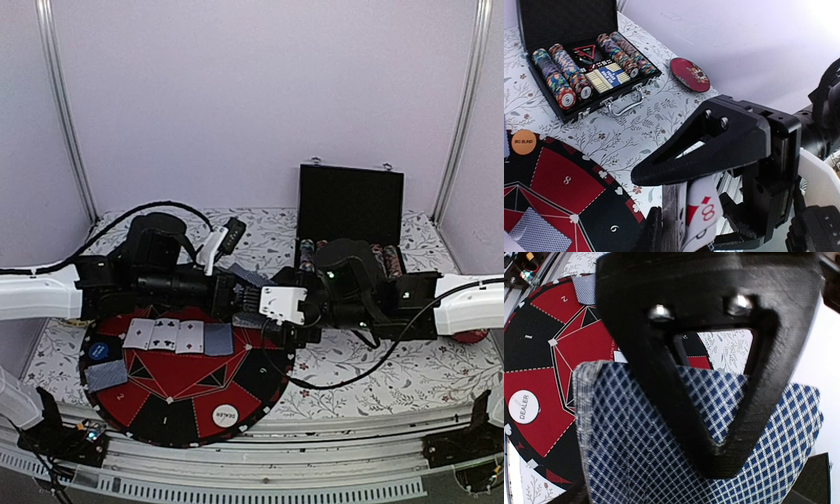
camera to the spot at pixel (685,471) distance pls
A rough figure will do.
70 millimetres
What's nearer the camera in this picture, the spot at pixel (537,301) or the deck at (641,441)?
the deck at (641,441)
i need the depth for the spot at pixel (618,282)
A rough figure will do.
44 millimetres
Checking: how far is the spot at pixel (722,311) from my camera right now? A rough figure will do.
43 millimetres
